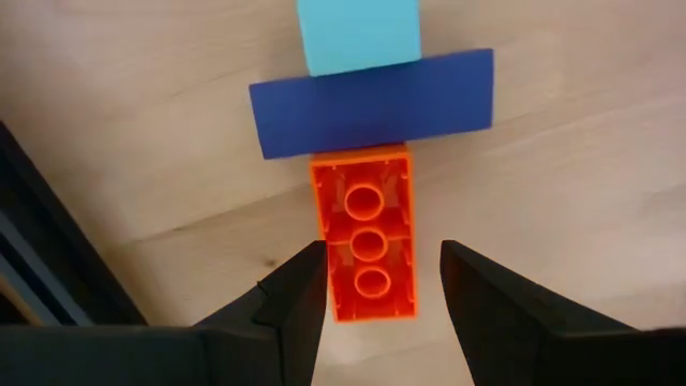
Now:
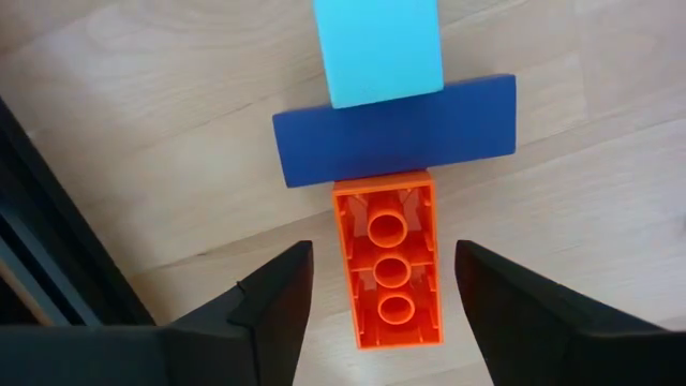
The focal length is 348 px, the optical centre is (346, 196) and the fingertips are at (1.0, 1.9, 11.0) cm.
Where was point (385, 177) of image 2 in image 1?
[362, 150]
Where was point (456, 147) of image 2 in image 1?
[432, 119]
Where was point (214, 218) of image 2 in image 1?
[190, 191]
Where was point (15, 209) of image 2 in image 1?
out of view
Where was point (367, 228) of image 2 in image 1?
[344, 200]
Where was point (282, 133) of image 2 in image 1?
[259, 104]
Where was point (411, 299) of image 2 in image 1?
[387, 273]
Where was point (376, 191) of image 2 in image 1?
[353, 163]
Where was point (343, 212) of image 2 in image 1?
[320, 184]
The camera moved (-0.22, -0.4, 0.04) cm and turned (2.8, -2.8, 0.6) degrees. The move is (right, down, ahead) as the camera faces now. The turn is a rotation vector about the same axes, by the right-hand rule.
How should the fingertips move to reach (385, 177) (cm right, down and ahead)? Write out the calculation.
Match in image 1: (362, 150)
Lens distortion: small, but the point shifts too little to triangulate reliably
Depth by eye ~ 12.7 cm
Right of the camera = (x - centre x) * depth / focal length = (385 - 346) * 12.7 / 348 = 1.4 cm
Down from the camera = (y - centre y) * depth / focal length = (177 - 196) * 12.7 / 348 = -0.7 cm
From the fingertips = (right, down, depth) - fingertips = (1.4, -0.7, 12.7) - (1.0, 1.9, 11.0) = (0.4, -2.6, 1.7) cm
Between the fingers? no
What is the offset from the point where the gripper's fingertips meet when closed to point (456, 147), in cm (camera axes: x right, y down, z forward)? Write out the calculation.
Match in image 1: (432, 119)
Lens distortion: small, but the point shifts too little to triangulate reliably
Depth by eye ~ 12.2 cm
Right of the camera = (x - centre x) * depth / focal length = (456 - 346) * 12.2 / 348 = 3.9 cm
Down from the camera = (y - centre y) * depth / focal length = (147 - 196) * 12.2 / 348 = -1.7 cm
From the fingertips = (right, down, depth) - fingertips = (3.9, -1.7, 12.2) - (1.0, 1.9, 11.0) = (2.9, -3.6, 1.2) cm
Between the fingers? no
